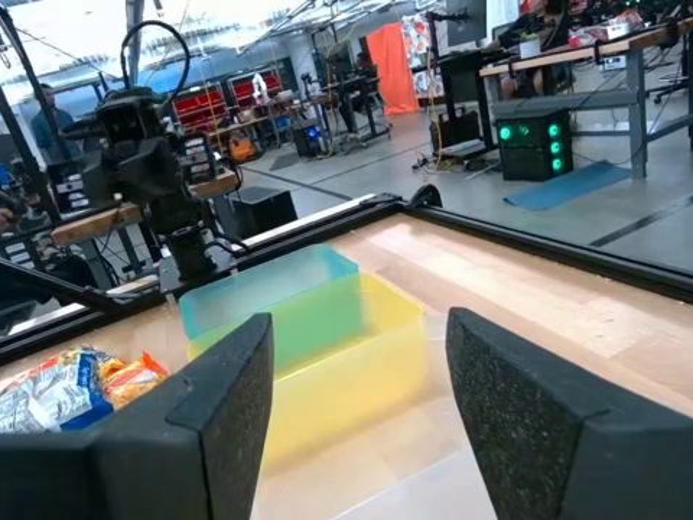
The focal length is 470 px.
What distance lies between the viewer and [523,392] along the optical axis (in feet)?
0.251

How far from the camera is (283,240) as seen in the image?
82.9cm

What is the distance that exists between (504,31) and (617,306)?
408.3 centimetres

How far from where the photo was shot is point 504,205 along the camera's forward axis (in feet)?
11.035

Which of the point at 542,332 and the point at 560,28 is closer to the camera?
the point at 542,332

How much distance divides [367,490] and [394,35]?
16.941 ft

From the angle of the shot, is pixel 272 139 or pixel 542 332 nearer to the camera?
pixel 542 332

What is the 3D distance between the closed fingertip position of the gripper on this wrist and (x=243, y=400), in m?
0.039

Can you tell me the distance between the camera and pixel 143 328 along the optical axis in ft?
2.123

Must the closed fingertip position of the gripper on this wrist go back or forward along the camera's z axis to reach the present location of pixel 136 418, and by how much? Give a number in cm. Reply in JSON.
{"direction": "back", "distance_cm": 5.1}

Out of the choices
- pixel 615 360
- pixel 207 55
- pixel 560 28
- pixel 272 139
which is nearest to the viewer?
pixel 615 360

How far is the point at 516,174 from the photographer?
3.880 metres

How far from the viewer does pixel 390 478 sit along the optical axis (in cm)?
30.8

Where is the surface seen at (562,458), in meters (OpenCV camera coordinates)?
(0.030, 0.028, 0.068)

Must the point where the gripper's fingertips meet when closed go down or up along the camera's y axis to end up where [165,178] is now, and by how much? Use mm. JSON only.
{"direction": "up", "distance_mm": 107}

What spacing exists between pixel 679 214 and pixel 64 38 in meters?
4.445

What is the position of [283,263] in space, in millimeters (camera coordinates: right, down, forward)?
(-74, 4, 544)

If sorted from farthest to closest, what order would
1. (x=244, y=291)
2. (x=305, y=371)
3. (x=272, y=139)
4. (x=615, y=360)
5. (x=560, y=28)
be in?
1. (x=272, y=139)
2. (x=560, y=28)
3. (x=244, y=291)
4. (x=615, y=360)
5. (x=305, y=371)

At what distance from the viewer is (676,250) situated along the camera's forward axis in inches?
87.83

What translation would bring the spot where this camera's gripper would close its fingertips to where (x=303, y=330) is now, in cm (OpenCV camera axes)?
(-4.4, 4.9, 34.0)

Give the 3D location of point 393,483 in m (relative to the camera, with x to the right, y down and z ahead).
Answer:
(0.030, 0.144, 0.304)

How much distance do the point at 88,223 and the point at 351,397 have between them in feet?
6.197

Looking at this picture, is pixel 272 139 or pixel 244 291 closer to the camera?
pixel 244 291

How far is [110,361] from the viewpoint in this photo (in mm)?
495

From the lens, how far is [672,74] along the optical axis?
3555mm

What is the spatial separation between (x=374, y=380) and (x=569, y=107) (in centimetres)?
379.1

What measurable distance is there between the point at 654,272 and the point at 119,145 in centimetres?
55.9
